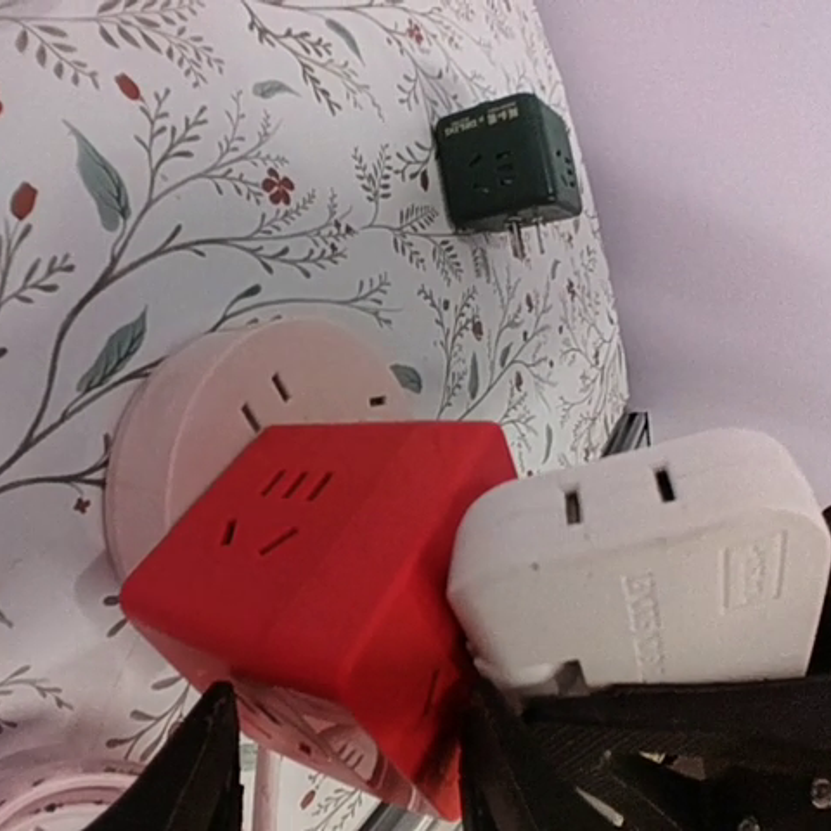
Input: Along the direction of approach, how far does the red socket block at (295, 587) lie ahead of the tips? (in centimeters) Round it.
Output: 1 cm
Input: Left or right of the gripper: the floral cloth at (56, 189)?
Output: left
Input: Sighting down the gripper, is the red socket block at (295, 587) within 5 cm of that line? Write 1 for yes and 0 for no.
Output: 1
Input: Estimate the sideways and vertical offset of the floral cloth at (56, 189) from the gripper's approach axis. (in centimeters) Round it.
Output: left: 7 cm, up: 8 cm
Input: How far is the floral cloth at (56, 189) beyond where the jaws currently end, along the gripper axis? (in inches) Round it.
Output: 3 in
